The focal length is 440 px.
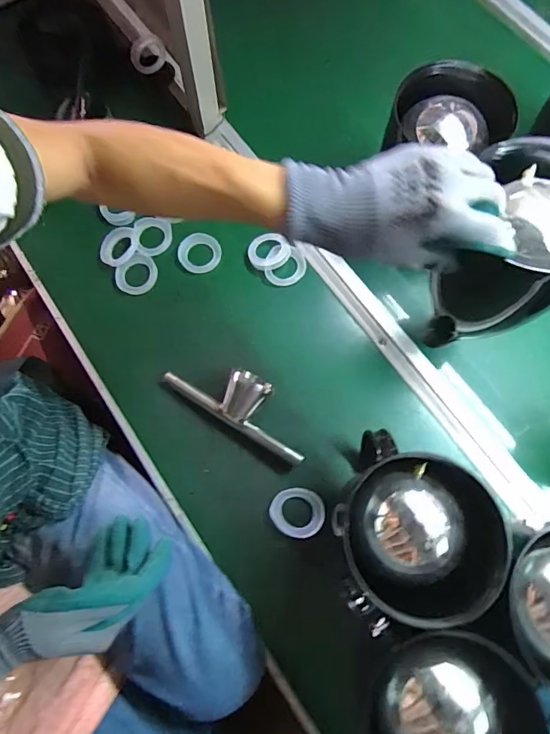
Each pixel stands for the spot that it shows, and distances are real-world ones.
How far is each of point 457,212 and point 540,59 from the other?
2.594ft

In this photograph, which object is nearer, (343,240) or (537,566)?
(343,240)

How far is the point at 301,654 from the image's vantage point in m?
0.495

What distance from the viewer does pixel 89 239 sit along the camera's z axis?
0.613 meters

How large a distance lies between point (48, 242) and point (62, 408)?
0.786 ft

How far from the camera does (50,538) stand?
0.471 metres

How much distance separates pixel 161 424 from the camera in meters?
0.559

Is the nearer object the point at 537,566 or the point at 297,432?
the point at 537,566

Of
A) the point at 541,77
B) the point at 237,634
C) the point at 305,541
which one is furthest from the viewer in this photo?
the point at 541,77

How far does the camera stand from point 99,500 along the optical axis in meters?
0.493

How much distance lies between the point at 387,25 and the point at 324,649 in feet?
3.995

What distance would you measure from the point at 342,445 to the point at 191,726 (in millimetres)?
338

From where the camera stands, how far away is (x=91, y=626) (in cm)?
36.9

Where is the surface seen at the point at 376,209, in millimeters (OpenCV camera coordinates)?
(71, -110, 305)

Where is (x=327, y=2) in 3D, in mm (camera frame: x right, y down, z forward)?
(121, -839, 994)

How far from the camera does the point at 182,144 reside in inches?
13.48

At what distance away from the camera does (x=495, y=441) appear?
0.575 m

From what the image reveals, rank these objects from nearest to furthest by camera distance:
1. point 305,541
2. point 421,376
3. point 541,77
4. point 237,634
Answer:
1. point 237,634
2. point 305,541
3. point 421,376
4. point 541,77

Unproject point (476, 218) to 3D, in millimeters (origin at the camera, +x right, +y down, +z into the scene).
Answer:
(138, -102, 301)

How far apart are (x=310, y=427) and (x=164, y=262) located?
0.305 m

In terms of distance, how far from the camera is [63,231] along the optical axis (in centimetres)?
61.2

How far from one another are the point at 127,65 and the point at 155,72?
4.7cm

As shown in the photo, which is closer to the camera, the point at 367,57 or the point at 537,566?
the point at 537,566
